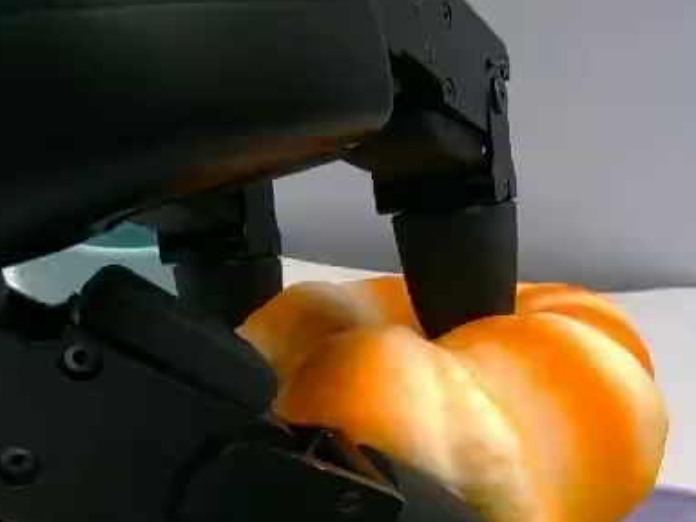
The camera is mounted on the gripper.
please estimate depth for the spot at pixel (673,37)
About 397 millimetres from the camera.
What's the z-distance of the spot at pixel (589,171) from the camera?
I'd estimate 445 millimetres.
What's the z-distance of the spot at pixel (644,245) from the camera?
The depth is 469 millimetres.
